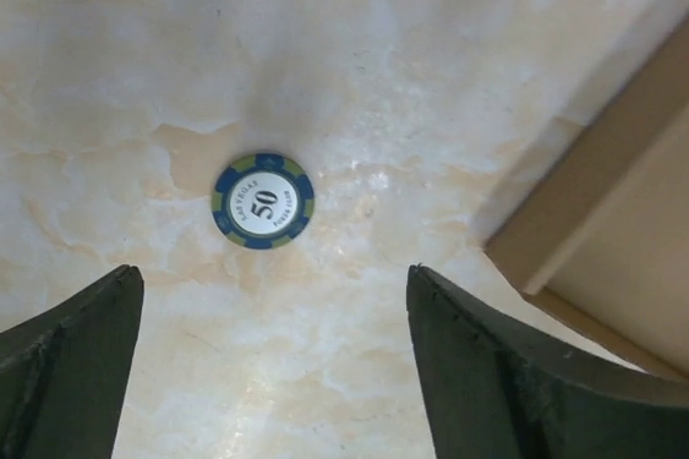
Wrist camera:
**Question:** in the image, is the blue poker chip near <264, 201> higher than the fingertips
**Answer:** Yes.

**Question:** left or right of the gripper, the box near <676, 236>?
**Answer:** Confirmed: right.

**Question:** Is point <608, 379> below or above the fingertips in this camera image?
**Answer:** Point <608, 379> appears below the fingertips in the camera image.

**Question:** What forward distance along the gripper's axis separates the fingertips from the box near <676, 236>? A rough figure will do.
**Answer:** Around 6 centimeters to go.

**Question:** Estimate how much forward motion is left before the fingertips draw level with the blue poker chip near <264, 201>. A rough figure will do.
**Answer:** Approximately 5 centimeters.

